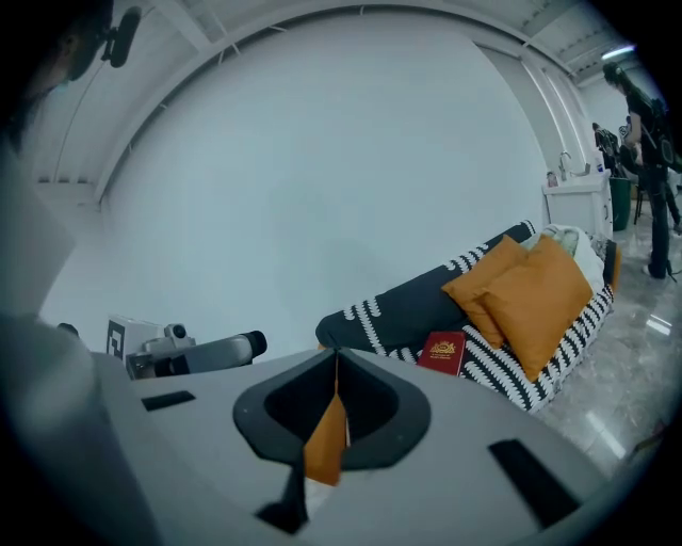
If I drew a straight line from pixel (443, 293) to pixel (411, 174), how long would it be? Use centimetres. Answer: 59.1
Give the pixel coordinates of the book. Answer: (441, 351)
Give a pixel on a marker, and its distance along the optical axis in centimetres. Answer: not found
